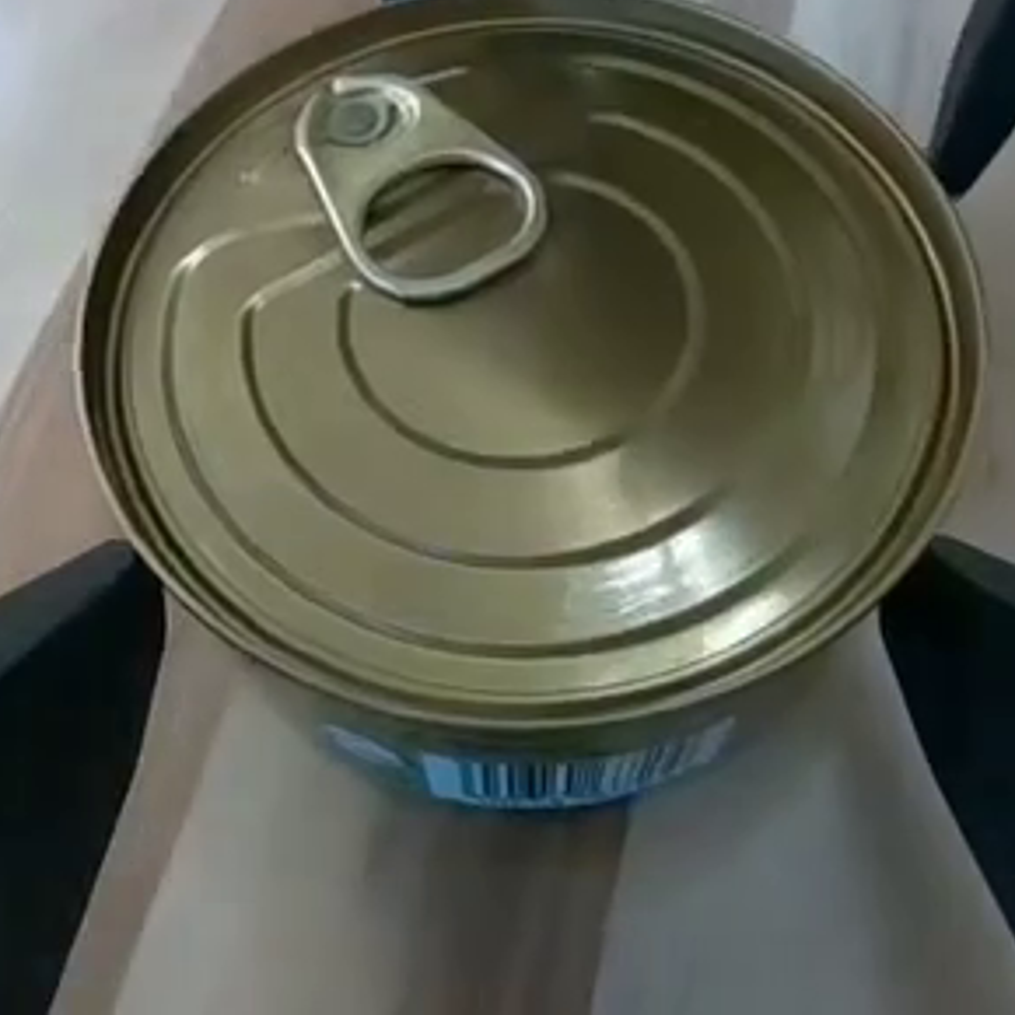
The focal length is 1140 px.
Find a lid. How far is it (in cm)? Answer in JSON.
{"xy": [537, 348], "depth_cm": 9.6}
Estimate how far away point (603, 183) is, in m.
0.10
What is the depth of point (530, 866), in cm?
11.3
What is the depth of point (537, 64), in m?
0.11
